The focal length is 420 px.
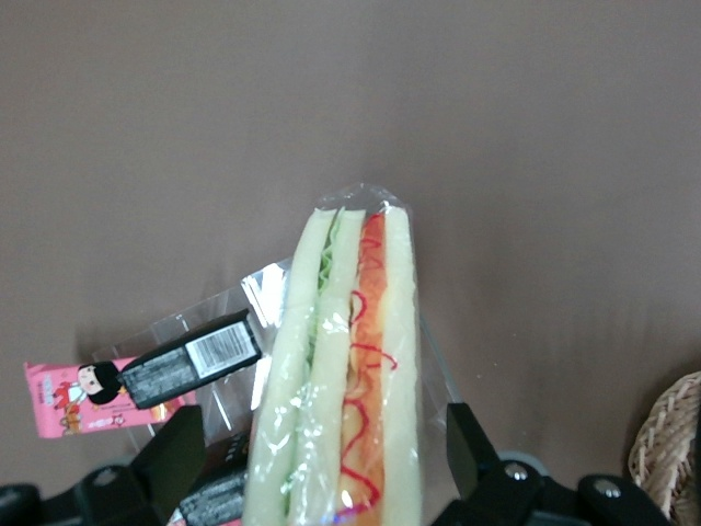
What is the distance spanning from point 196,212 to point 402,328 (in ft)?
0.868

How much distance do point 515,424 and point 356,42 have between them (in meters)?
0.357

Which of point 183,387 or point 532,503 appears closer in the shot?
point 532,503

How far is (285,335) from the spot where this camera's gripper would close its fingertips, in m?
0.031

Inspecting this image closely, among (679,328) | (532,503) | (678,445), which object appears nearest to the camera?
(532,503)

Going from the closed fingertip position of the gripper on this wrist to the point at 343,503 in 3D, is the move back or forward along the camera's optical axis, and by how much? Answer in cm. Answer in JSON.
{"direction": "back", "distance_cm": 3.7}

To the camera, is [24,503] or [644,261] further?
[644,261]

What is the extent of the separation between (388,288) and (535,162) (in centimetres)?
25.6

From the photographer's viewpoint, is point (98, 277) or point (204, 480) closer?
point (204, 480)

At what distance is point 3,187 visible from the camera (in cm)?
36.3

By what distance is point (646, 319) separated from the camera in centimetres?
36.1

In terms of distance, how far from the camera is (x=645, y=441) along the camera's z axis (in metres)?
0.343

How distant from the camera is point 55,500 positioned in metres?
0.098

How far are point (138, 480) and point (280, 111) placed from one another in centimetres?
31.7

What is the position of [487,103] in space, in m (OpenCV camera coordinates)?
(0.113, -0.137, 0.359)

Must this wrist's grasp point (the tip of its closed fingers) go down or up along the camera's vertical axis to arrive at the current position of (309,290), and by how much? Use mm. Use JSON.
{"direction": "up", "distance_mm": 42}

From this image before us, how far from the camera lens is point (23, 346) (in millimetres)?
364

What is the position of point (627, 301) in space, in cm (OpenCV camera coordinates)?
(23.5, 3.3, 36.1)

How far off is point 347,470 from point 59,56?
1.385ft

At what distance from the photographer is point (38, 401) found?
0.297 meters

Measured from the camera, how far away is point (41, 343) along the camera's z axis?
1.194 ft

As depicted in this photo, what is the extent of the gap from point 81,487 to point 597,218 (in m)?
0.389

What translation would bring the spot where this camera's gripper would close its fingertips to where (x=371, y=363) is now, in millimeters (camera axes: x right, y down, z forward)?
(15, -19, -9)

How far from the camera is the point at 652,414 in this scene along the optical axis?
1.151ft

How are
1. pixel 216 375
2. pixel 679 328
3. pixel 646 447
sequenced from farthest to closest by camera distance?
pixel 679 328, pixel 646 447, pixel 216 375

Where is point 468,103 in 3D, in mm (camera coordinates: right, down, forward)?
(96, -137, 359)

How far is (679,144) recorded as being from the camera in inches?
14.13
